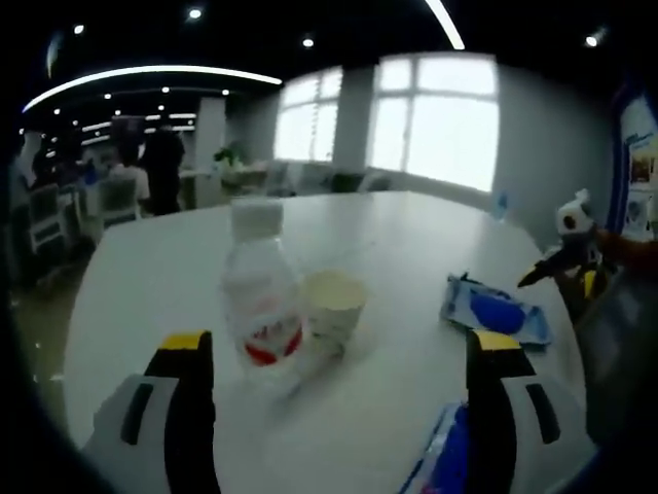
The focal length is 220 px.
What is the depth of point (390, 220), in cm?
82.5
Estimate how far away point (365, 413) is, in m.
0.15
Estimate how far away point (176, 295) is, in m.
0.26
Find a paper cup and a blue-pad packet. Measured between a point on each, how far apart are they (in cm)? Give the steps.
Paper cup: pixel (334, 297), depth ≈ 20.6 cm
Blue-pad packet: pixel (474, 306), depth ≈ 29.2 cm
Gap across the image ≈ 22.9 cm
Depth gap = 29.2 - 20.6 = 8.6 cm
Total distance = √(gap across the image² + depth gap²) = √(22.9² + 8.6²) = 24.5 cm
